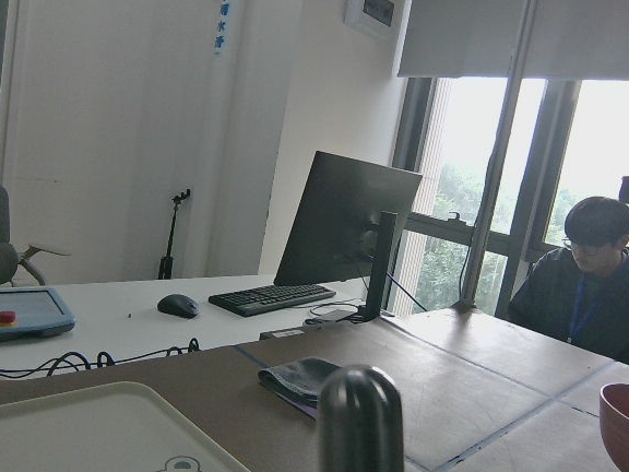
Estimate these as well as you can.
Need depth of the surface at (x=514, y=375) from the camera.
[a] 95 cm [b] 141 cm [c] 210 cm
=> [a] 95 cm
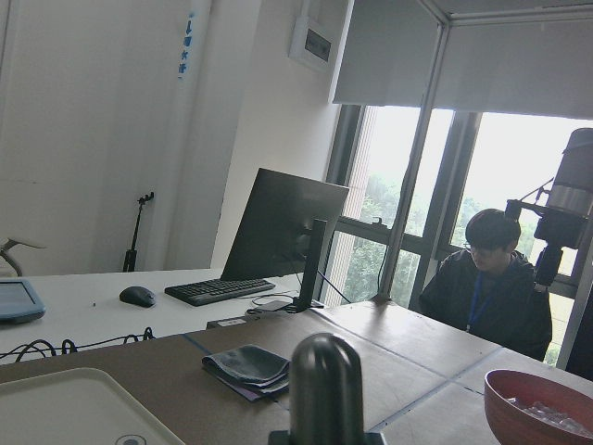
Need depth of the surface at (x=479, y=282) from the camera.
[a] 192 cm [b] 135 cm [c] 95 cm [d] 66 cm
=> [a] 192 cm
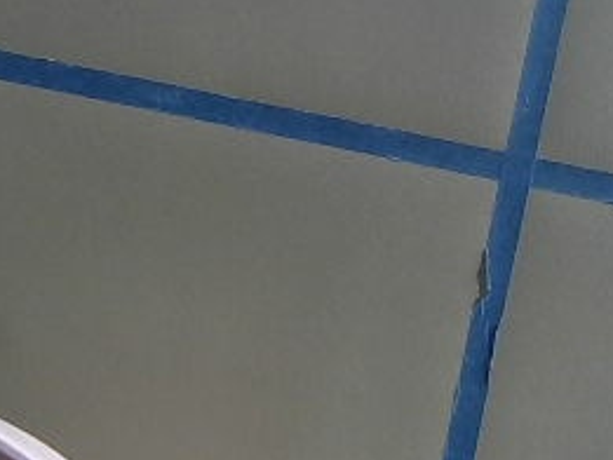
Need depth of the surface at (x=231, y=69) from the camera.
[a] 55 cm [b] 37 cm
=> [b] 37 cm
